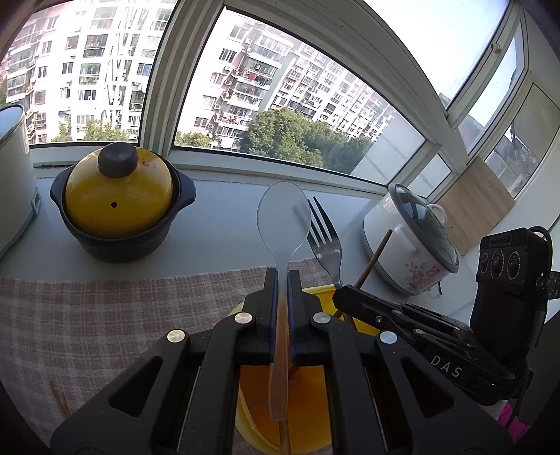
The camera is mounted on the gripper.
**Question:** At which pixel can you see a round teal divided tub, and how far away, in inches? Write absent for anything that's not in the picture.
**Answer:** absent

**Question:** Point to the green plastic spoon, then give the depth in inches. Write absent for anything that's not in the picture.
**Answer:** absent

